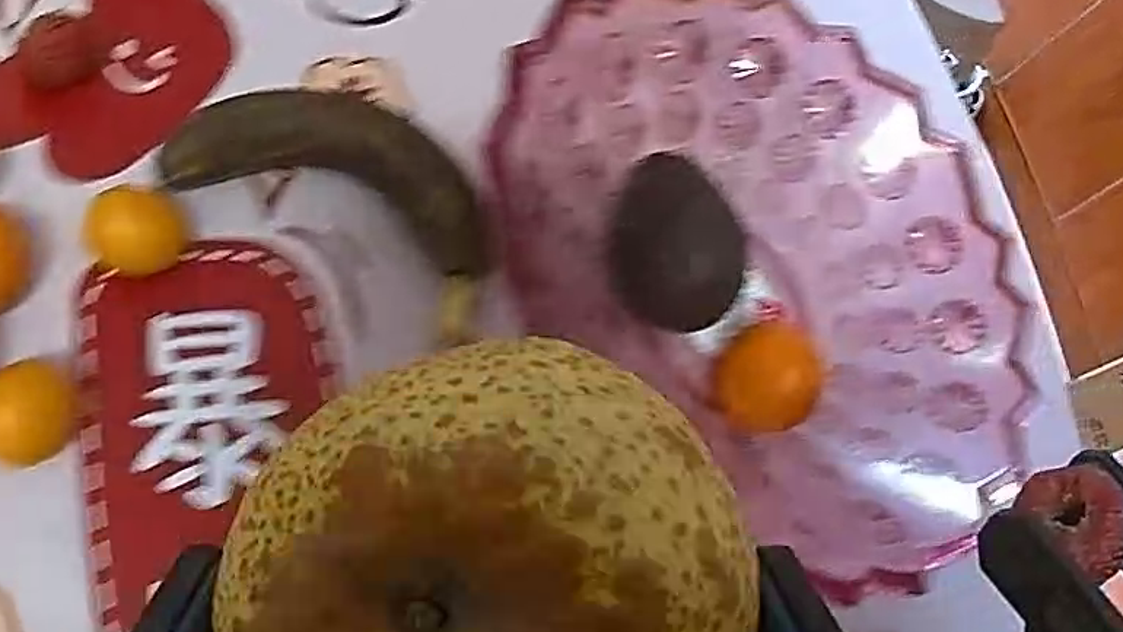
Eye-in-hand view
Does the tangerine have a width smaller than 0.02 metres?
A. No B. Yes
A. No
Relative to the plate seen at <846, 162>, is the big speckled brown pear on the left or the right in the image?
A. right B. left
B. left
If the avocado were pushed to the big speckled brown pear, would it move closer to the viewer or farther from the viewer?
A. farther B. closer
B. closer
